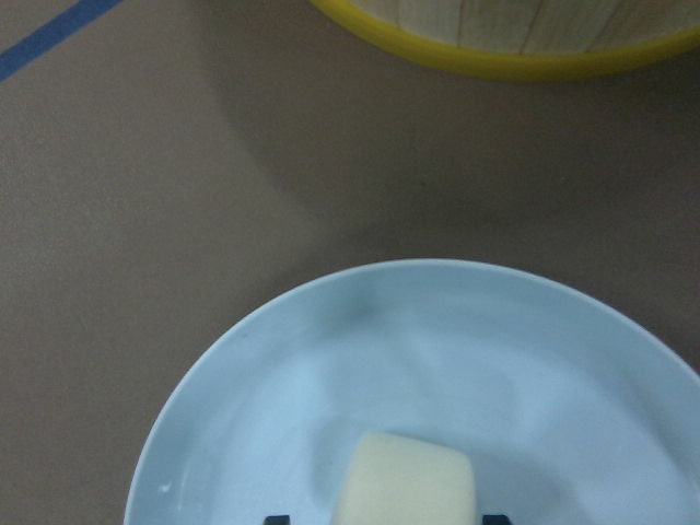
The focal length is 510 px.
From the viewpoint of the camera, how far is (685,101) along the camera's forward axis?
153 mm

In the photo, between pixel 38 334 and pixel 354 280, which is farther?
pixel 38 334

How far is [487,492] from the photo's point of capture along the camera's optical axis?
15.5cm

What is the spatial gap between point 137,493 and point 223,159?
0.110m

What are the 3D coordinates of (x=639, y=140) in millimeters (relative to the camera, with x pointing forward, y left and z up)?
(155, -88, 38)

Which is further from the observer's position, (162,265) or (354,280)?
(162,265)

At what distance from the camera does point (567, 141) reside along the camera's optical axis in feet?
0.518

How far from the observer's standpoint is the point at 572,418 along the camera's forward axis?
0.151 meters

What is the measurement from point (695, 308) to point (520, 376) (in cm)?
5.5

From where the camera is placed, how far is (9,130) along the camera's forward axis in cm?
18.9

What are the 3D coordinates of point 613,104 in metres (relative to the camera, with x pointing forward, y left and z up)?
(0.156, -0.081, 0.049)

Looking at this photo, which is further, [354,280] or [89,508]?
[89,508]

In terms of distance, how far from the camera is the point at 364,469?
13.2 centimetres

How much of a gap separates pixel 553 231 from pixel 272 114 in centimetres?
10.0

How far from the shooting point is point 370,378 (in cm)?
16.1

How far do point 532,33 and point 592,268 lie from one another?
71mm

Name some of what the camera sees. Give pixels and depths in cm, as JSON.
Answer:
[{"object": "bun", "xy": [405, 481], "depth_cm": 13.0}]

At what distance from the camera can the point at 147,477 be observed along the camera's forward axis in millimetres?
153
